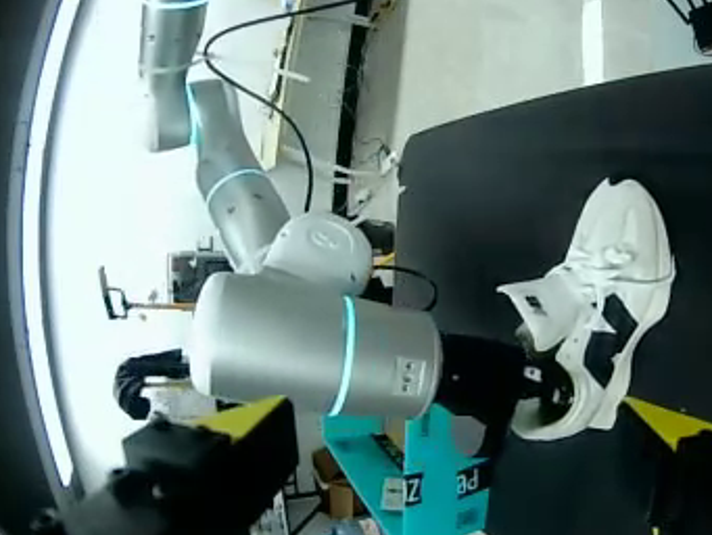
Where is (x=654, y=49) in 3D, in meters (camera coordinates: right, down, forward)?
(0.845, -0.652, 0.954)

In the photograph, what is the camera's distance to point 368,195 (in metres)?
3.148

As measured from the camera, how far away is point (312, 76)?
3.340 m

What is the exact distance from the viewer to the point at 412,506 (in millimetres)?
572

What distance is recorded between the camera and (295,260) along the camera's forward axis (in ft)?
1.222

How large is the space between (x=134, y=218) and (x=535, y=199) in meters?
3.097

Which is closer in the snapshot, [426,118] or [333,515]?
[426,118]

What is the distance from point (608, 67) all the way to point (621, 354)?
49.70 inches

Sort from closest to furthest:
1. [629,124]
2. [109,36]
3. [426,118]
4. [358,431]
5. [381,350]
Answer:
[381,350]
[629,124]
[358,431]
[426,118]
[109,36]

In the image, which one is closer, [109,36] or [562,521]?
[562,521]

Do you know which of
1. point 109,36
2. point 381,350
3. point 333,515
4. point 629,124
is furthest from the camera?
point 333,515

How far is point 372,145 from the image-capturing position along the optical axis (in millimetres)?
3114

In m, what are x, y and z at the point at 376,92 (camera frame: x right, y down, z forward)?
(0.120, -1.288, 3.092)

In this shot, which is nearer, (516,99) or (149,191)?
(516,99)

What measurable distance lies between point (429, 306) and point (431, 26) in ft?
7.281

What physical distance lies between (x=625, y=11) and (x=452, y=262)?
3.849ft

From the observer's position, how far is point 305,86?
10.942 feet

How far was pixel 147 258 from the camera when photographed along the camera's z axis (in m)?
3.036

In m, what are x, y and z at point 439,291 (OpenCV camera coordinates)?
(0.149, 0.043, 0.776)

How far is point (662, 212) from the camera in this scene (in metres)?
0.358

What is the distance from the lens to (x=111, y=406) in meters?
3.002

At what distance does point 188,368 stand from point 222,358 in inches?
104.90

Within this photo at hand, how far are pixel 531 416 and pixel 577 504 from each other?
0.563 feet
